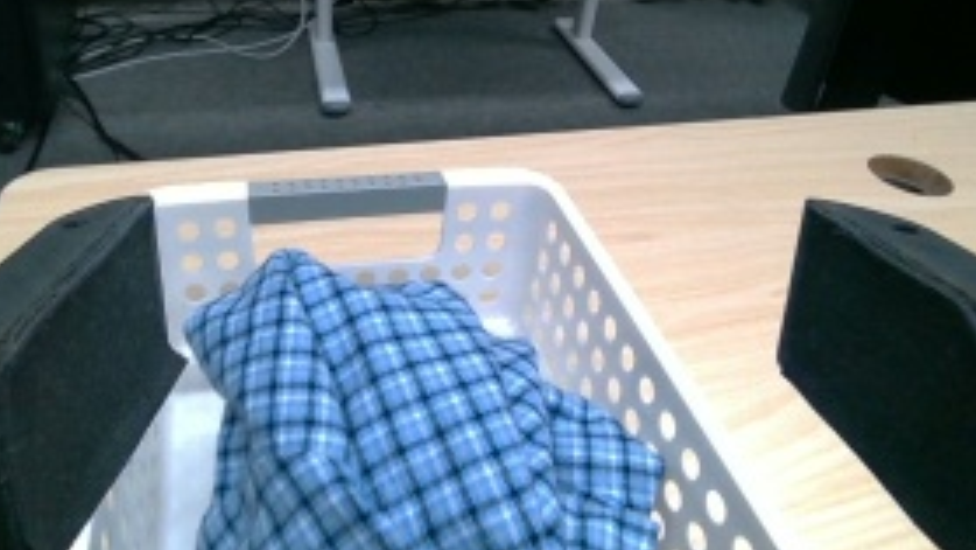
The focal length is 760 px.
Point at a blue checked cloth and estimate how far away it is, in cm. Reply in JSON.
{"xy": [435, 488], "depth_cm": 18.6}
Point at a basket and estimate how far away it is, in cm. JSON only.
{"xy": [522, 260], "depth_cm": 33.1}
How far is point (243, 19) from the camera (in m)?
2.27
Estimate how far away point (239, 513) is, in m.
0.22
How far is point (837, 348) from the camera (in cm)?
8.8
